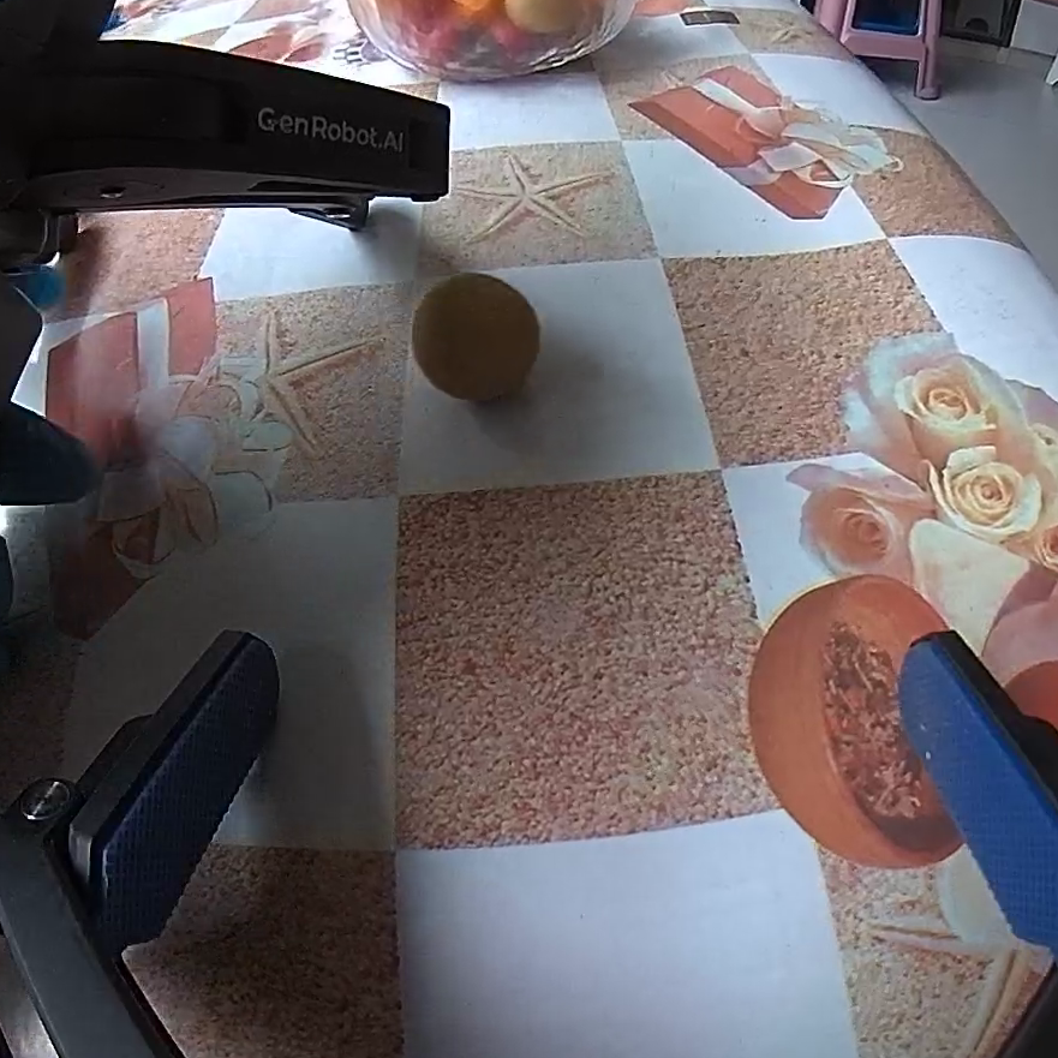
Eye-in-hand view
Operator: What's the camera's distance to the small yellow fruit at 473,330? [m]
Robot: 0.144 m
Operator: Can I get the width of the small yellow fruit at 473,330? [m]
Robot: 0.026 m
